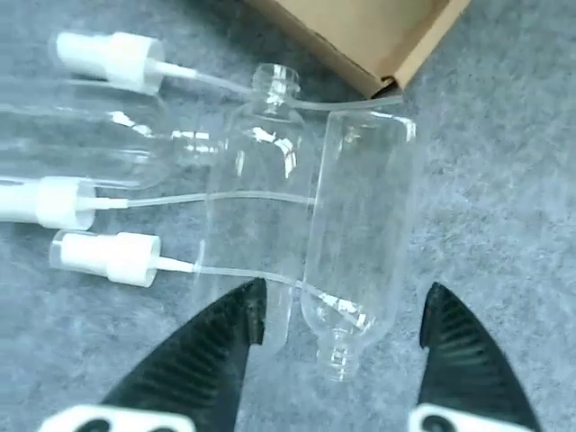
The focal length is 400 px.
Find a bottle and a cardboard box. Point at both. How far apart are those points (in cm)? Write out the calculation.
Bottle: pixel (363, 211), depth ~ 19.3 cm
Cardboard box: pixel (374, 42), depth ~ 18.4 cm
Difference across the image ~ 7.6 cm
Depth difference = 19.3 - 18.4 = 0.9 cm
Total distance = sqrt(difference across the image**2 + depth difference**2) = sqrt(7.6**2 + 0.9**2) = 7.7 cm
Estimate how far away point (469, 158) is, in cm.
19.1
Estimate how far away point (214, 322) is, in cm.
10.7
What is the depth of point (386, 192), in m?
0.192
